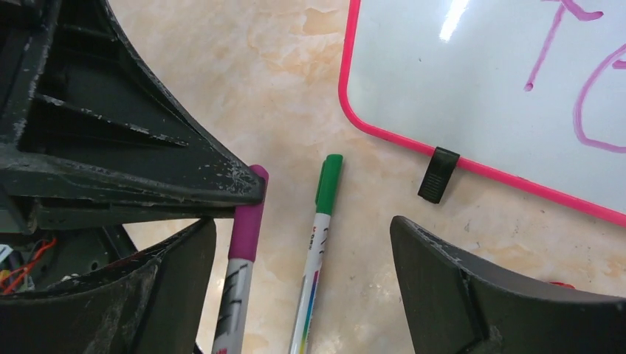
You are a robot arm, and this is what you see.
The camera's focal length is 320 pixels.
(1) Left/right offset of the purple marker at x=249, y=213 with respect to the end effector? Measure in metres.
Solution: 0.022 to the left
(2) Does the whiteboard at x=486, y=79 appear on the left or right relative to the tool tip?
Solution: right
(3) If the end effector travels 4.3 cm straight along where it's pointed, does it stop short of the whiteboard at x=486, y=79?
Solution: Yes.
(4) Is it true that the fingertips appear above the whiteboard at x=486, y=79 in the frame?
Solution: No.
